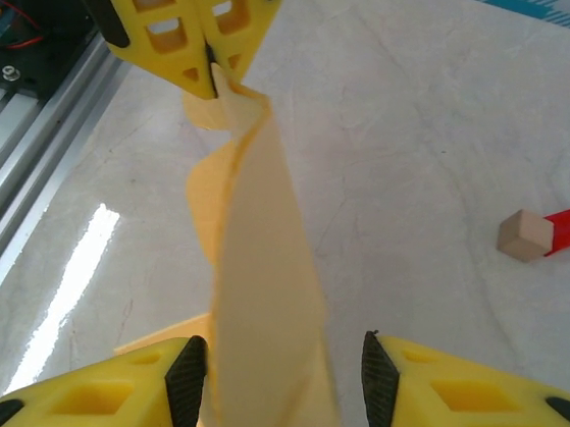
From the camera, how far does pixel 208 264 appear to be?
31.4 centimetres

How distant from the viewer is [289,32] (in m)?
0.45

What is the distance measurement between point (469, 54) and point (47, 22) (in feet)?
1.52

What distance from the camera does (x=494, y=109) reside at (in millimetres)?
448

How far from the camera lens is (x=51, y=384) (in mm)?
68

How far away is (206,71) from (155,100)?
281mm

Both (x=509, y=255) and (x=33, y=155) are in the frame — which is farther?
(x=509, y=255)

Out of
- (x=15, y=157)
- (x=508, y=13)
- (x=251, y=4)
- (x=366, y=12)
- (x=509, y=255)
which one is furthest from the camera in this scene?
(x=508, y=13)

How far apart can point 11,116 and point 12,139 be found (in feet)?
0.09

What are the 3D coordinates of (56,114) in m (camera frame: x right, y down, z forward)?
(-0.207, -0.090, 0.356)

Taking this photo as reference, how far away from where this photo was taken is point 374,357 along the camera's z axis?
84mm

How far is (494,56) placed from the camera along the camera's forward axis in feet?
1.61

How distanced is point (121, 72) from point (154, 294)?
0.23m

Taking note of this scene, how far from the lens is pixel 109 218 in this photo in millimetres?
317

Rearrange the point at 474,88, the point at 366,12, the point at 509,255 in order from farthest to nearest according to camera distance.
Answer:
the point at 366,12, the point at 474,88, the point at 509,255

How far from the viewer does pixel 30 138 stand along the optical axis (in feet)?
1.11

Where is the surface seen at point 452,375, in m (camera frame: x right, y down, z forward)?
(0.029, 0.029, 0.071)

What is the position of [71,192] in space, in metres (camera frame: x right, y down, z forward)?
(-0.174, -0.018, 0.322)

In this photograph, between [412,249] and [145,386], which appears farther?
[412,249]

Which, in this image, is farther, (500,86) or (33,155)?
(500,86)

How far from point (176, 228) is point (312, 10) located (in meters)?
0.32

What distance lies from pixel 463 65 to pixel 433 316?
0.31 metres

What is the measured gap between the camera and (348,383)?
0.29 meters
